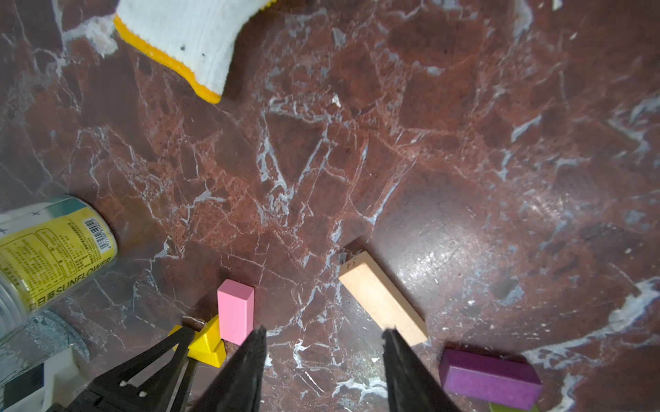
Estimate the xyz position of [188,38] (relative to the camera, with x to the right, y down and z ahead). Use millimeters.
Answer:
(-76, -88, 131)

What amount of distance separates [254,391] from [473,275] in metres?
0.148

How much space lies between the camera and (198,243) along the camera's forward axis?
0.686 ft

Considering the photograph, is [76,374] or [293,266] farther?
[76,374]

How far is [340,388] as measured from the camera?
0.782ft

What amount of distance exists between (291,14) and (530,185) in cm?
15.8

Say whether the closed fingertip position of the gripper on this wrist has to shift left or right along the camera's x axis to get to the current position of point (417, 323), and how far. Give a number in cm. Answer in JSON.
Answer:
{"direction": "right", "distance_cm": 6.8}

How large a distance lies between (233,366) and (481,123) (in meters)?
0.151

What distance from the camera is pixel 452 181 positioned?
5.43 inches

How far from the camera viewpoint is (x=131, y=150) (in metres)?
0.188

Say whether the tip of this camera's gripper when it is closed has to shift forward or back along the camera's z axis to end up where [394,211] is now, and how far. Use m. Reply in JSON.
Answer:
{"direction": "forward", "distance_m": 0.058}

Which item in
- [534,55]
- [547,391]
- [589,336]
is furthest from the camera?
[547,391]

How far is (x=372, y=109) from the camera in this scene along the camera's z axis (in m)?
0.133

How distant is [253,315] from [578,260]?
0.248 meters

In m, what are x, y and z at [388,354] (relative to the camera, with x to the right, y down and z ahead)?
(0.025, 0.053, 0.089)

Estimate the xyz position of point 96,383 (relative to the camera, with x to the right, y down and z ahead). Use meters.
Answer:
(-0.188, 0.138, 0.192)

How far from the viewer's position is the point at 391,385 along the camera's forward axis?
0.085 m

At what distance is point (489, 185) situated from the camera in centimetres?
13.4

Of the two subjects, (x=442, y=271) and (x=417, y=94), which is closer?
(x=417, y=94)

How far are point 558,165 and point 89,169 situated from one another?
0.344 m

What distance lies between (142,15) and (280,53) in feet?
0.253

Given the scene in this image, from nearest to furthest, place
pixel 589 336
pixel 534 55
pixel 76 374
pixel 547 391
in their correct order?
1. pixel 534 55
2. pixel 589 336
3. pixel 547 391
4. pixel 76 374

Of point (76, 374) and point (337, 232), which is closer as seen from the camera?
point (337, 232)

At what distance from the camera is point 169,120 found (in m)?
0.169

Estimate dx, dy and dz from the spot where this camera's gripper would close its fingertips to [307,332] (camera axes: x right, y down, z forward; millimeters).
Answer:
(-15, 61, 123)

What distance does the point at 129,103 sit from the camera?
17.1cm

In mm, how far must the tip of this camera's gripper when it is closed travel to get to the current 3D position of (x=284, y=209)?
97
